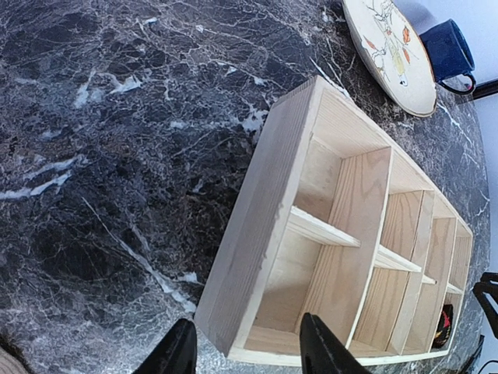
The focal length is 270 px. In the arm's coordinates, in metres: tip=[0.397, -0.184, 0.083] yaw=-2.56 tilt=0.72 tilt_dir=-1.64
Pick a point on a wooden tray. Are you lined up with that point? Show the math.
Wooden tray: at (341, 233)
Spot straight below the gripper: (197, 293)
Gap right in the picture ≈ 0.078 m
Gap up in the picture ≈ 0.034 m
Picture right, in the arm's axes = (cos(yaw), sin(yaw)) = (cos(-2.56), sin(-2.56)) = (-0.836, -0.549)
Picture up, in the arm's axes = (-sin(yaw), cos(yaw)) = (0.549, -0.836)
Move = gap right × picture right + gap up × picture up = 0.078 × (-0.836, -0.549) + 0.034 × (0.549, -0.836) = (-0.047, -0.071) m
Target = tip + move = (0.397, -0.184) + (-0.047, -0.071) = (0.350, -0.255) m
Length of the move = √((-0.047)² + (-0.071)²) = 0.085 m
Lined up (within 0.02 m)? 0.085 ≥ 0.02, so no
